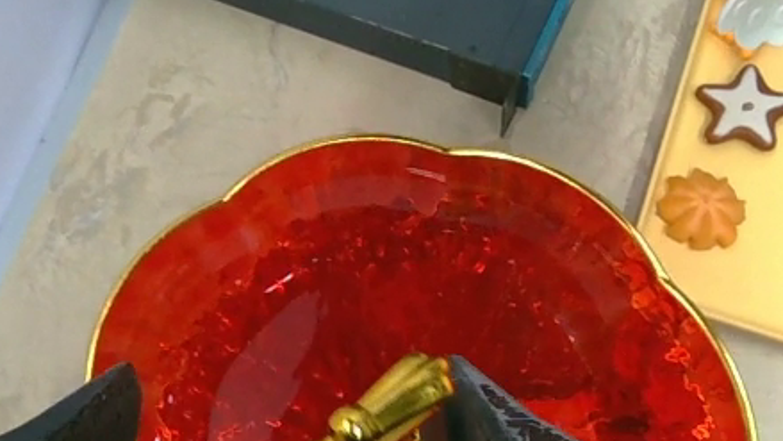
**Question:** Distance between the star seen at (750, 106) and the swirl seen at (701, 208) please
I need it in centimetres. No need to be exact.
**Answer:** 6 centimetres

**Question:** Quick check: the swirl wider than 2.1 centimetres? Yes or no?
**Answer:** yes

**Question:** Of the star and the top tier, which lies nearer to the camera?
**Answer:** the top tier

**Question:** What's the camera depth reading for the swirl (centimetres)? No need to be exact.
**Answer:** 40 centimetres

